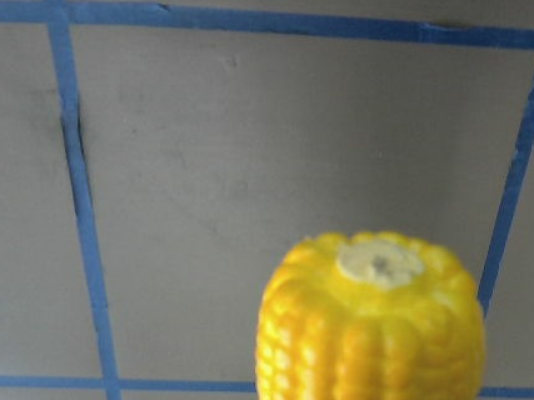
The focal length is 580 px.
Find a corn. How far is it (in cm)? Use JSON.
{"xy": [370, 355], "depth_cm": 10.6}
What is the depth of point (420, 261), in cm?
11.8
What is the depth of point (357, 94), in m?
0.297
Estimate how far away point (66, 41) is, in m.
0.279
